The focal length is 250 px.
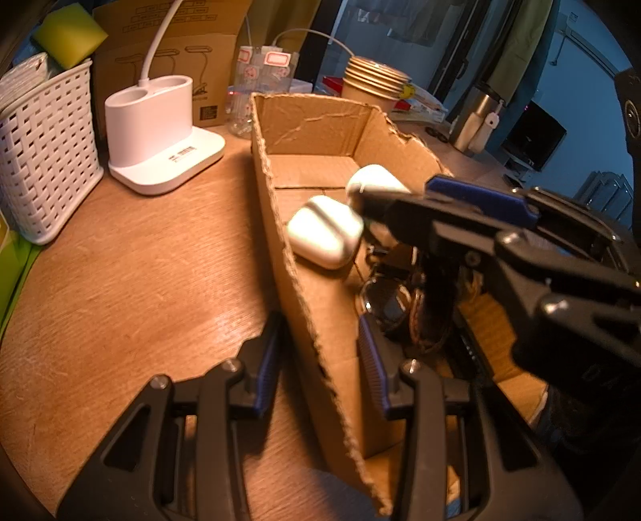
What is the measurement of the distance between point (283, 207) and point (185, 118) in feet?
0.46

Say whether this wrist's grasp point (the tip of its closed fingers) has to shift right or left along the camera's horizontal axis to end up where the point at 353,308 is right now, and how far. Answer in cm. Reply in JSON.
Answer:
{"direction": "right", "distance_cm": 2.1}

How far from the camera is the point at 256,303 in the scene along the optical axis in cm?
13.4

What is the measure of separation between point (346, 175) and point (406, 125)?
31.3cm

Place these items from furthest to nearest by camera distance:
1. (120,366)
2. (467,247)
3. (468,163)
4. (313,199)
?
(468,163)
(313,199)
(120,366)
(467,247)

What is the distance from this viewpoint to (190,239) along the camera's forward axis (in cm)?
14.7

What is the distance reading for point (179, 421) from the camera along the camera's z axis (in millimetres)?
60

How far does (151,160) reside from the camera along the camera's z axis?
0.543 feet

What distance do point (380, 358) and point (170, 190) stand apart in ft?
0.61

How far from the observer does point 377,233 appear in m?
0.17

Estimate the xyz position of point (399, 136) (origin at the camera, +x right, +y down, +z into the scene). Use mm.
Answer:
(72, -109, 191)

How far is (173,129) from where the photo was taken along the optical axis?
174 millimetres

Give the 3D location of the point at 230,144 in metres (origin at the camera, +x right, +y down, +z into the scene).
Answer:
(-0.092, -0.120, 0.225)

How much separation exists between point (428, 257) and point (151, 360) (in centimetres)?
14.2

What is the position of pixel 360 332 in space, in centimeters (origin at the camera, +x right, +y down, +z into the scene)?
(2.1, 3.6, 11.7)

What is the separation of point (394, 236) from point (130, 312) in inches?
5.65

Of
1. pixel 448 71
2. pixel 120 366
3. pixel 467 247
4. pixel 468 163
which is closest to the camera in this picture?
pixel 467 247

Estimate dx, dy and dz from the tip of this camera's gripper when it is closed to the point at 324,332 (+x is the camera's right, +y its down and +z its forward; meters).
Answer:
(0.003, 0.006, 0.002)

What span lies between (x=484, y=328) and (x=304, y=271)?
124 mm

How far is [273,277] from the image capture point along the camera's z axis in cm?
14.7

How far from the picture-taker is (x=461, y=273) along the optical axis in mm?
94

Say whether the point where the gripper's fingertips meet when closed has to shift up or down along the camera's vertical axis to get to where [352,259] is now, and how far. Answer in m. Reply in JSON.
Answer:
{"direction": "up", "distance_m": 0.034}

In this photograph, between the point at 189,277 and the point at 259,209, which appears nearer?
the point at 189,277

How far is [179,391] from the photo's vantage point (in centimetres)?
6.6

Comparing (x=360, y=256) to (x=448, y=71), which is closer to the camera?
(x=360, y=256)

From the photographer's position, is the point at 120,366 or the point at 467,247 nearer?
the point at 467,247

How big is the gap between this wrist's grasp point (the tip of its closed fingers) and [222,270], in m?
0.07
